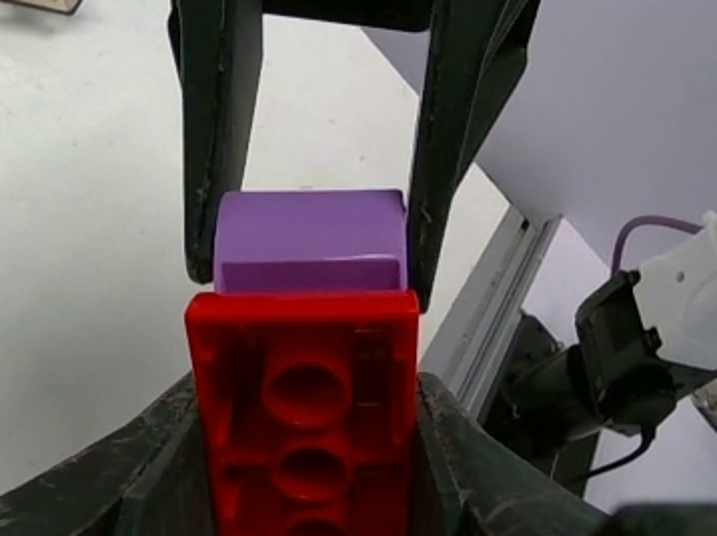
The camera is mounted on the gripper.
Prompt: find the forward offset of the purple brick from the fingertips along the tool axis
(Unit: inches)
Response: 0.3 inches

